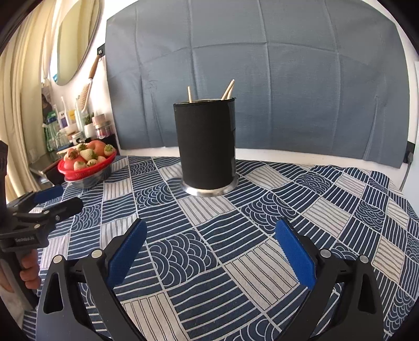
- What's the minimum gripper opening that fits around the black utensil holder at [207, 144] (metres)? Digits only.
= 0.096
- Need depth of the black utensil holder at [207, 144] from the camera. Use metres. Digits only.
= 0.249
